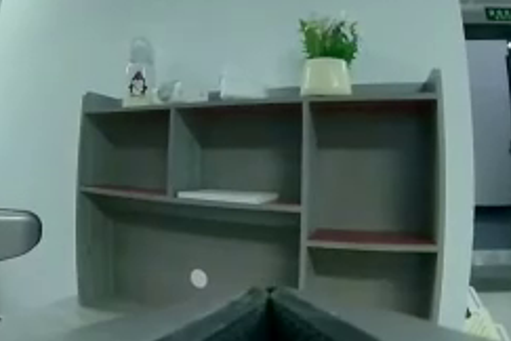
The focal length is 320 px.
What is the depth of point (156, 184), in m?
0.827
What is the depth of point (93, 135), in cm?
81.9
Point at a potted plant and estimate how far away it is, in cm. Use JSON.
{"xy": [329, 41], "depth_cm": 59.7}
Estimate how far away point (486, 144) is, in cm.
330.1
